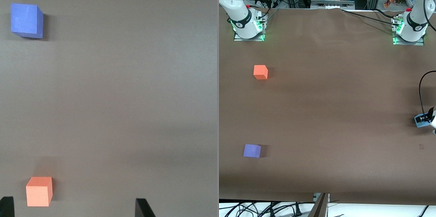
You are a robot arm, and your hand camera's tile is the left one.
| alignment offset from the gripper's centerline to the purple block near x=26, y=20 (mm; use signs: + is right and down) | [-131, -266] |
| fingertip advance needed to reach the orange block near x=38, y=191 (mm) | 389 |
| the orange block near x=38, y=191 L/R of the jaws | left |
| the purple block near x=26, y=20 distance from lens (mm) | 468 |
